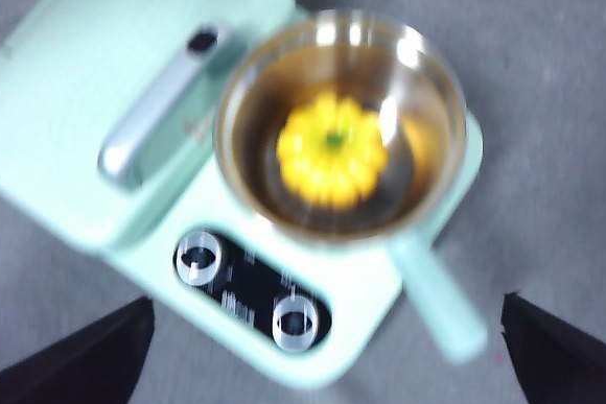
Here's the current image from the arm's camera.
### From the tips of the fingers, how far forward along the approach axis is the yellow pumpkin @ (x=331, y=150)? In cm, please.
approximately 19.8 cm

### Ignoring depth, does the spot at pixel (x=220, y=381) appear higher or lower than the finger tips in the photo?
lower

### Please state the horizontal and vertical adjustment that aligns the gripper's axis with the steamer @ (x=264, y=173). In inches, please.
left 1.6 in / down 1.0 in

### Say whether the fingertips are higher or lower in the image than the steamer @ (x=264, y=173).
lower

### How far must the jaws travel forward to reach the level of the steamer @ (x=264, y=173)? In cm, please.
approximately 19.2 cm

